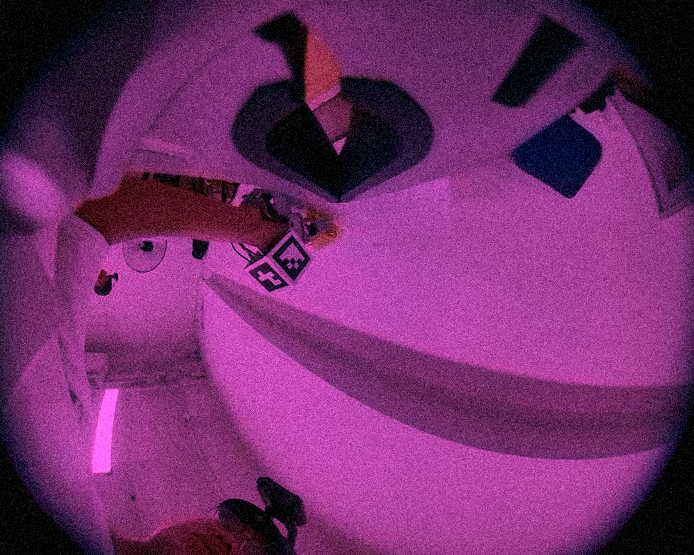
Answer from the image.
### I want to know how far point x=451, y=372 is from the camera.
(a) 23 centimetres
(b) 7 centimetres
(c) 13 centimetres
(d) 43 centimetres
d

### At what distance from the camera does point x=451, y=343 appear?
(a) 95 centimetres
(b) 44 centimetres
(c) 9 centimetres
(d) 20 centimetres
b

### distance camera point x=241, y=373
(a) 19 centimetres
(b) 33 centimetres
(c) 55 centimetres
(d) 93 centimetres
d

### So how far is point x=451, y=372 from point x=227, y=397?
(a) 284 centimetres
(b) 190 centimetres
b

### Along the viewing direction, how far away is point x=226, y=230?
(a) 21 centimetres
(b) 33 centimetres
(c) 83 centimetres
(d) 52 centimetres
a

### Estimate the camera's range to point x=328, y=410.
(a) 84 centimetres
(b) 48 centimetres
b

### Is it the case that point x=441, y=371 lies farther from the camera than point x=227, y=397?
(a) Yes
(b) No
b

